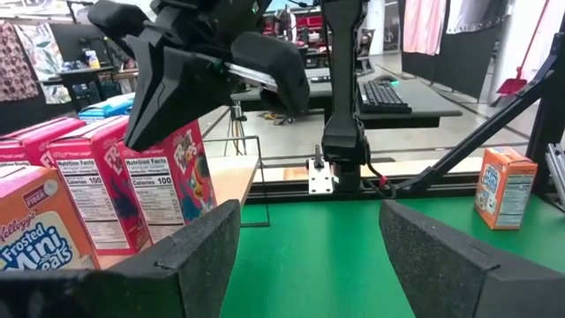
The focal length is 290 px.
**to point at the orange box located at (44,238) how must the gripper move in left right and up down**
0.157 m to the left, then 0.047 m down

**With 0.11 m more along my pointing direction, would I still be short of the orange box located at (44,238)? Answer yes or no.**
no

